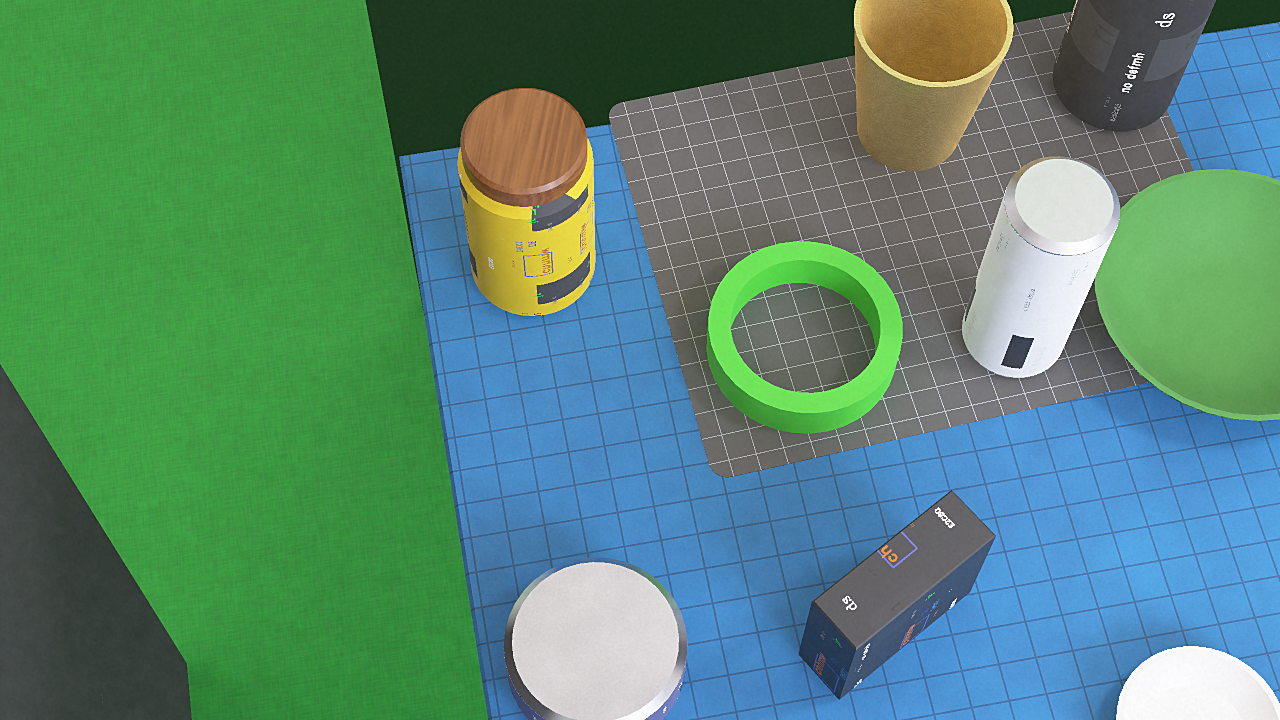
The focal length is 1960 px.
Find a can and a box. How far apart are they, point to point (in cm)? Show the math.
Can: pixel (595, 644), depth ~ 90.3 cm
Box: pixel (894, 594), depth ~ 87.3 cm
Offset in the image plane ~ 13.6 cm
Depth offset = 90.3 - 87.3 = 3.0 cm
Distance = sqrt(offset in the image plane**2 + depth offset**2) = sqrt(13.6**2 + 3.0**2) = 13.9 cm
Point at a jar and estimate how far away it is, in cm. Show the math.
Position in the image: (528, 201)
Edge pixels: (463, 203), (593, 200)
Span in pixels = sqrt((593 - 463)**2 + (203 - 200)**2) = 130 px
Real span ~ 6.2 cm
Distance = focal length * real span / span in pixels = 1960 * 6.2 / 130 = 93.5 cm
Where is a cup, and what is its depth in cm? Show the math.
Position in the image: (929, 52)
Edge pixels: (856, 86), (988, 86)
Span in pixels = 988 - 856 = 132 px
Real span ~ 6.8 cm
Distance = focal length * real span / span in pixels = 1960 * 6.8 / 132 = 101.0 cm
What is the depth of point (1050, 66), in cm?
109.4
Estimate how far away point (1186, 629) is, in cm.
94.6
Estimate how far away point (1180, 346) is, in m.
1.011
